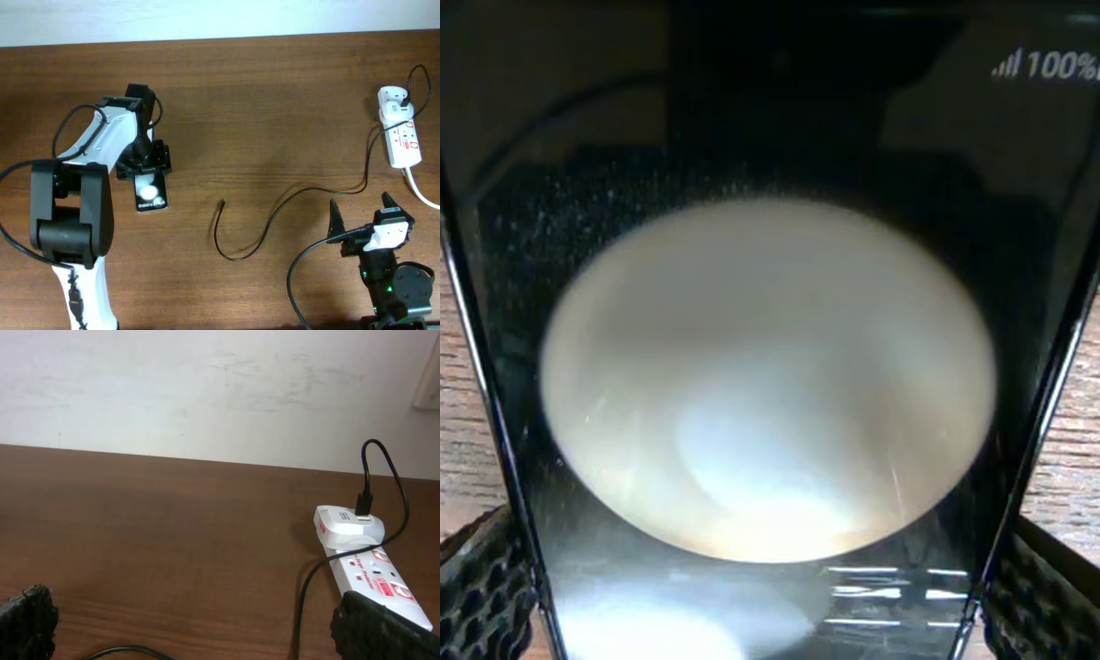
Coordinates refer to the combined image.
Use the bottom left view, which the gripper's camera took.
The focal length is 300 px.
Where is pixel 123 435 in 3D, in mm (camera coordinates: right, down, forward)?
(-202, -123, 607)

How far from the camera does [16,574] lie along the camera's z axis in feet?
1.018

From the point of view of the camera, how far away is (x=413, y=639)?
66 millimetres

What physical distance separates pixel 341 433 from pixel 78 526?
497 millimetres

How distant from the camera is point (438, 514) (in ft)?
1.681

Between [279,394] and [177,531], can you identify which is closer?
[177,531]

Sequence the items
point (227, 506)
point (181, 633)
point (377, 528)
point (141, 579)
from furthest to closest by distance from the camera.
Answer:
point (227, 506), point (377, 528), point (141, 579), point (181, 633)

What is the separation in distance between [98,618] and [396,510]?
47.8 cm

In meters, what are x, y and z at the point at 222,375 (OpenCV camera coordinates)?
(0.003, -0.219, 0.545)

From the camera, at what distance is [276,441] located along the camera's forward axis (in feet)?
1.975

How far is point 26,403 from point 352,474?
26.84 inches

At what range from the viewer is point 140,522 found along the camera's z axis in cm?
41.7

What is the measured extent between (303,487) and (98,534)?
0.362m

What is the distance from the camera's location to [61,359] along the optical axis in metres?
0.538

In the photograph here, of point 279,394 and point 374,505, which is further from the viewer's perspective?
point 279,394

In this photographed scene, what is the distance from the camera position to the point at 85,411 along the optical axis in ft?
1.918

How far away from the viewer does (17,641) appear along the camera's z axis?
73 millimetres
